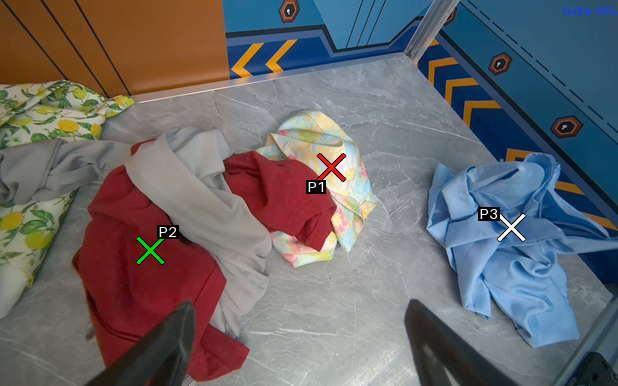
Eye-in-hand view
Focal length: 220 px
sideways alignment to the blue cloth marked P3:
right 35.5 centimetres
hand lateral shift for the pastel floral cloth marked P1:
right 4.7 centimetres
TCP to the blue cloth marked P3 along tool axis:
23.0 centimetres
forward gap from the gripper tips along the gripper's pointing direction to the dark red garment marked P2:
10.6 centimetres
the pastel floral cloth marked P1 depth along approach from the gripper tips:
23.6 centimetres
